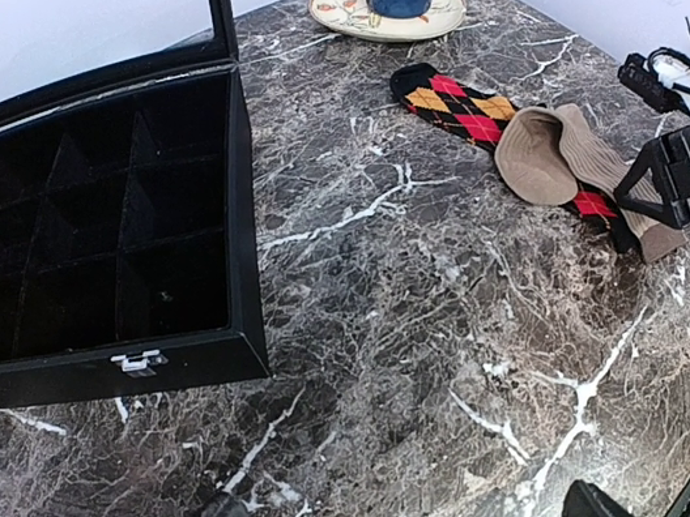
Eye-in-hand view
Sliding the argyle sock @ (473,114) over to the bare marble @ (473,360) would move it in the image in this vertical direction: down.
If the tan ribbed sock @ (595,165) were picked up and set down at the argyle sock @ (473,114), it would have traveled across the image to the left.
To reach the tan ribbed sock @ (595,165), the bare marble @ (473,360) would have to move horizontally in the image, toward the right.
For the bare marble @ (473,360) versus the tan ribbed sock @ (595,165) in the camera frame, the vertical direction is down.
